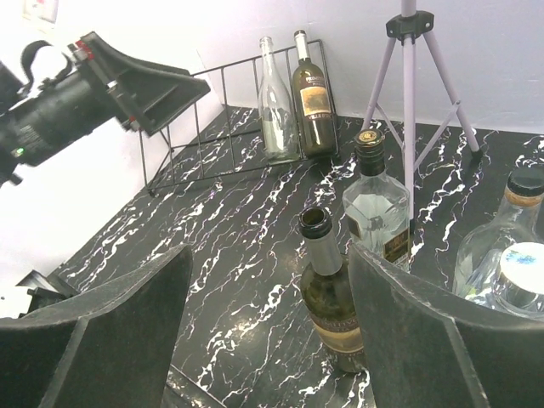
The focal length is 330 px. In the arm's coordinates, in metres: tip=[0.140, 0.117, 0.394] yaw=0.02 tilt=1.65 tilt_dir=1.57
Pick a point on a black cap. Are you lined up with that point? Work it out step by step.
Black cap: pixel (525, 180)
Where the gripper would land if it went straight down: below the picture
Error right in the picture ≈ 0.192 m
Error up in the picture ≈ 0.128 m
Picture right, in the arm's axes = (cos(yaw), sin(yaw)) = (cos(0.02), sin(0.02)) = (1.000, 0.020)
Picture up, in the arm's axes = (-sin(yaw), cos(yaw)) = (-0.020, 1.000)
Move = error right * picture right + error up * picture up = 0.192 * (1.000, 0.020) + 0.128 * (-0.020, 1.000) = (0.189, 0.132) m
Goal = tip + move = (0.140, 0.117) + (0.189, 0.132) = (0.329, 0.249) m
Length of the move = sqrt(0.189^2 + 0.132^2) = 0.231 m
Lined up (within 0.02 m)? 0.231 >= 0.02, so no
